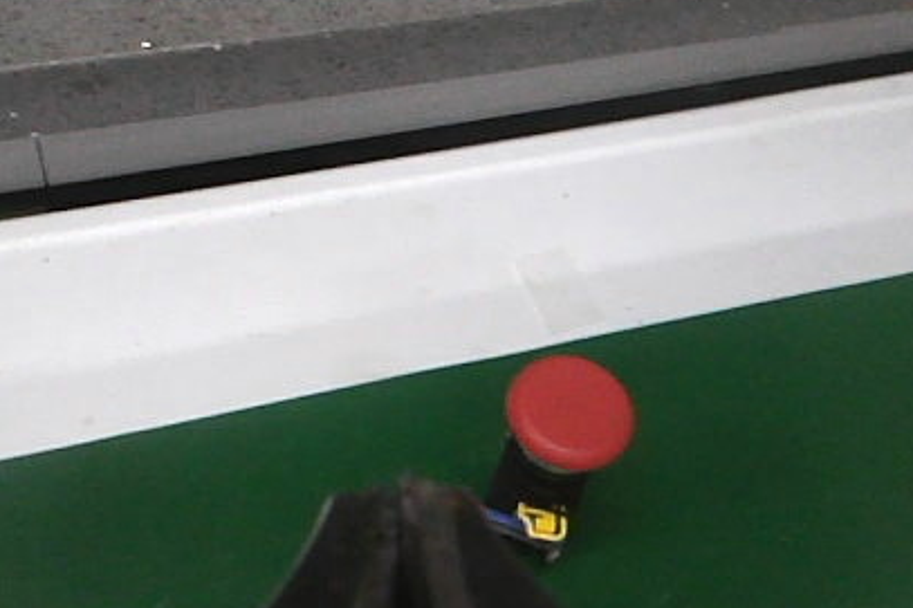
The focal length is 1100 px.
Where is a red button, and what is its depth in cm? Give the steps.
Location: (573, 416)
Opposite edges: (512, 384), (628, 442)
Span in pixels = sqrt((628 - 512)^2 + (442 - 384)^2) = 130 px
Actual span ≈ 3.9 cm
Depth = focal length * actual span / span in pixels = 1100 * 3.9 / 130 = 33.0 cm
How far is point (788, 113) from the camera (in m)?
0.623
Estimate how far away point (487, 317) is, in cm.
51.7
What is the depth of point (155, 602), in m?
0.356
